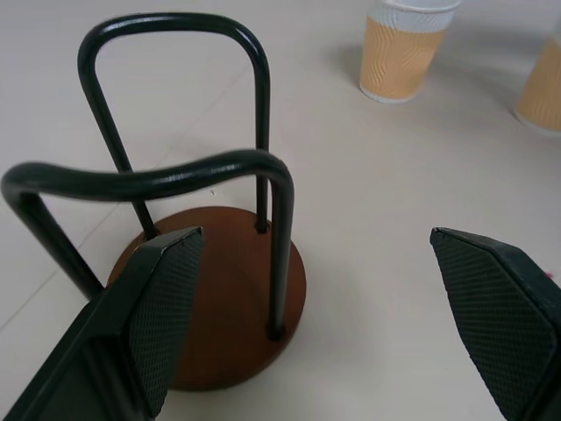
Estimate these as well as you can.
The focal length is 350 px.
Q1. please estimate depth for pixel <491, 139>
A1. That's 29.8 cm.

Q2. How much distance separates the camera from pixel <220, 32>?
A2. The depth is 12.3 cm.

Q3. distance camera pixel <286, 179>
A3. I'd estimate 8.7 cm.

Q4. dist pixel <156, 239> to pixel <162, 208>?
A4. Approximately 15.8 cm.

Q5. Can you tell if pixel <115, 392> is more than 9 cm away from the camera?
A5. no

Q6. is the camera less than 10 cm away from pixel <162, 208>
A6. no

